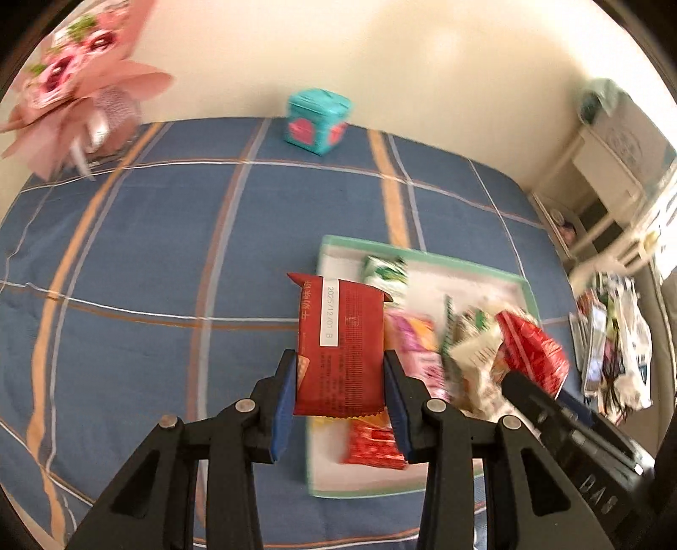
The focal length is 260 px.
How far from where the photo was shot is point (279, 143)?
0.360m

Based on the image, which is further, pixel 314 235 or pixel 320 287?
pixel 314 235

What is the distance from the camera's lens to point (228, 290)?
0.236m

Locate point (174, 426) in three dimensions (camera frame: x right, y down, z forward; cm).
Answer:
(-5.0, 4.2, 6.1)

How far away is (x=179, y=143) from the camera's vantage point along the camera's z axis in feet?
1.055

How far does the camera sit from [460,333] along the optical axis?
21.8cm

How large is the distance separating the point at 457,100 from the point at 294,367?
55.7 centimetres

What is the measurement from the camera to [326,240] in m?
0.253

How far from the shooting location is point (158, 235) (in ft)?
0.794

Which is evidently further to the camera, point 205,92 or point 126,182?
point 205,92

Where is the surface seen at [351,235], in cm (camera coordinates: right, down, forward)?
(1.7, -6.3, 29.7)

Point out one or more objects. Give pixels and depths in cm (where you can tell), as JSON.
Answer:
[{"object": "flat dark-red snack packet", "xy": [340, 338], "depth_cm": 12.1}, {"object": "blue plaid bedcover", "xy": [169, 253], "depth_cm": 23.7}, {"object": "pink bouquet", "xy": [80, 85]}, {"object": "phone", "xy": [594, 347]}, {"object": "teal box", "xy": [317, 120], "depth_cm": 31.0}]

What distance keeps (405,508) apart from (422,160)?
0.520 meters

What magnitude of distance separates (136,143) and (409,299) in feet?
1.737

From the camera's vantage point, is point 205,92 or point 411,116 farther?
point 411,116

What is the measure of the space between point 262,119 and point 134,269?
0.354 meters

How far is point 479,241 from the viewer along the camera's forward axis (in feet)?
1.154

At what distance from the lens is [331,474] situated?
177 millimetres
